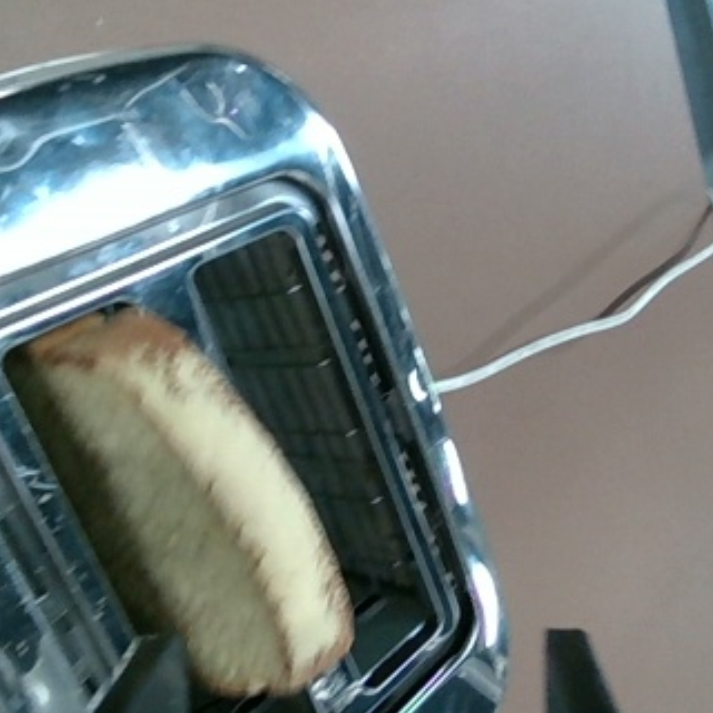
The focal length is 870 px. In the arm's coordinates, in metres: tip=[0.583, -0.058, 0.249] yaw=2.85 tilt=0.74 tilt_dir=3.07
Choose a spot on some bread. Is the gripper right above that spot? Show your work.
Bread: at (183, 504)
Going straight down, the gripper lands at: (247, 619)
Gap right in the picture ≈ -0.012 m
Gap up in the picture ≈ 0.027 m
Picture right, in the arm's axes = (cos(yaw), sin(yaw)) = (cos(2.85), sin(2.85)) = (-0.958, 0.287)
Picture up, in the arm's axes = (-sin(yaw), cos(yaw)) = (-0.287, -0.958)
Move = gap right × picture right + gap up × picture up = -0.012 × (-0.958, 0.287) + 0.027 × (-0.287, -0.958) = (0.004, -0.029) m
Goal = tip + move = (0.583, -0.058) + (0.004, -0.029) = (0.587, -0.087) m
Length of the move = √(0.004² + (-0.029)²) = 0.029 m
Lined up (within 0.02 m)? 0.029 ≥ 0.02, so no
